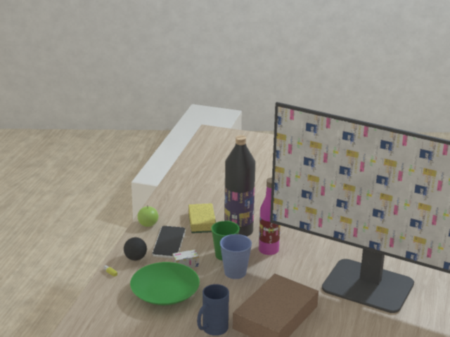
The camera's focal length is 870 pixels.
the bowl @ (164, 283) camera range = 2.35 meters
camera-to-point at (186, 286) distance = 2.33 meters
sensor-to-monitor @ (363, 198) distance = 2.24 meters
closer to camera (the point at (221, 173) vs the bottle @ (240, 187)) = the bottle @ (240, 187)
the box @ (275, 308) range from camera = 2.18 meters
